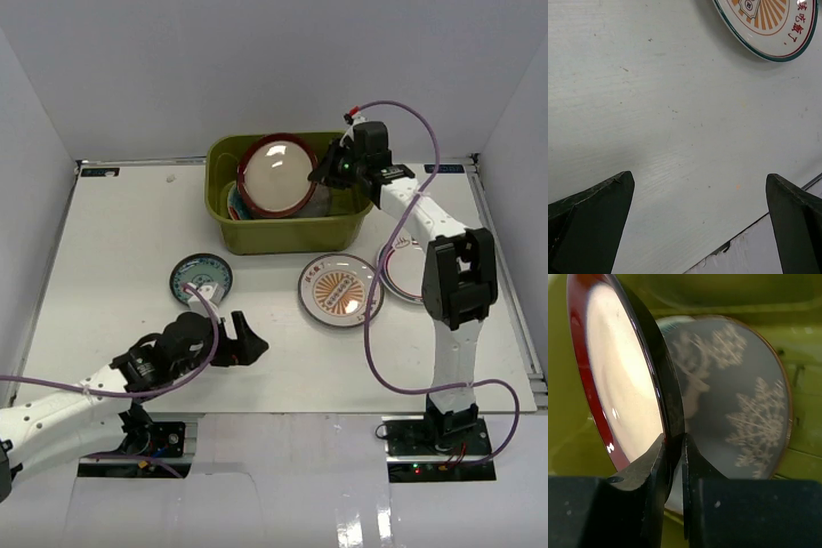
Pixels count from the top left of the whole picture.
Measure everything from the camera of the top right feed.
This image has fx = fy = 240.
Left or right of the gripper: the orange sunburst plate seen at (777, 28)? Use a full sentence.
Answer: From the hand's current position, the orange sunburst plate seen at (777, 28) is to the right.
Determine the axial distance between the fingertips and the orange sunburst plate seen at (777, 28). Use a full sentence.
Answer: Only counting the approach direction, the orange sunburst plate seen at (777, 28) is forward of the fingertip plane by 0.238 m.
